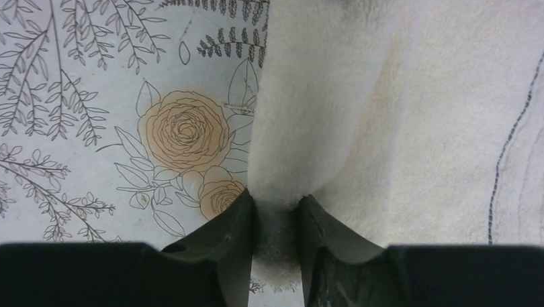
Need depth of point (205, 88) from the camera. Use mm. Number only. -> 134
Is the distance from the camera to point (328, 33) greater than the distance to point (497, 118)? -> no
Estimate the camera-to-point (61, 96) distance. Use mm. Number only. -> 124
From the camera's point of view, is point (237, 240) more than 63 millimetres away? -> yes
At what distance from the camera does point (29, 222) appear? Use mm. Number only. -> 136
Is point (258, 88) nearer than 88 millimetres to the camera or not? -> no
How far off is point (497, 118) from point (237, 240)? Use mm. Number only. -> 154
